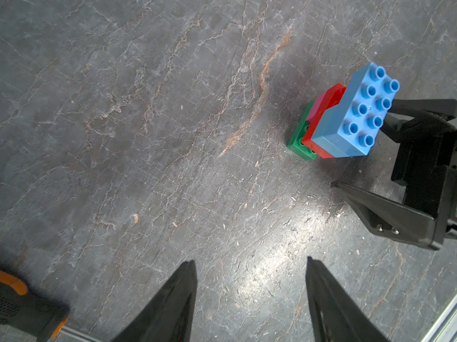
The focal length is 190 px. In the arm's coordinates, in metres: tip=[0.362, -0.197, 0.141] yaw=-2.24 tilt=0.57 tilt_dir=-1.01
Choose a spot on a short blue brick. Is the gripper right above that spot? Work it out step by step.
Short blue brick: at (351, 122)
Where the gripper would land: (224, 221)
Gap right in the image ≈ 0.085 m
Gap up in the image ≈ 0.084 m
Image right, in the arm's axes = (cos(yaw), sin(yaw)) = (cos(-2.24), sin(-2.24)) = (-0.620, -0.784)
Image up, in the arm's axes = (-sin(yaw), cos(yaw)) = (0.784, -0.620)
Move = gap right × image right + gap up × image up = 0.085 × (-0.620, -0.784) + 0.084 × (0.784, -0.620) = (0.013, -0.119) m
Target = tip + move = (0.362, -0.197) + (0.013, -0.119) = (0.375, -0.316) m
Length of the move = √(0.013² + (-0.119)²) = 0.120 m
Lined up (within 0.02 m)? 0.120 ≥ 0.02, so no
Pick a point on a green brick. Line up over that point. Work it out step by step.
Green brick: at (296, 145)
Where the gripper would land: (224, 221)
Gap right in the image ≈ 0.080 m
Gap up in the image ≈ 0.082 m
Image right, in the arm's axes = (cos(yaw), sin(yaw)) = (cos(-2.24), sin(-2.24)) = (-0.620, -0.784)
Image up, in the arm's axes = (-sin(yaw), cos(yaw)) = (0.784, -0.620)
Move = gap right × image right + gap up × image up = 0.080 × (-0.620, -0.784) + 0.082 × (0.784, -0.620) = (0.015, -0.114) m
Target = tip + move = (0.362, -0.197) + (0.015, -0.114) = (0.377, -0.311) m
Length of the move = √(0.015² + (-0.114)²) = 0.115 m
Already lined up (within 0.02 m)? 0.115 ≥ 0.02, so no
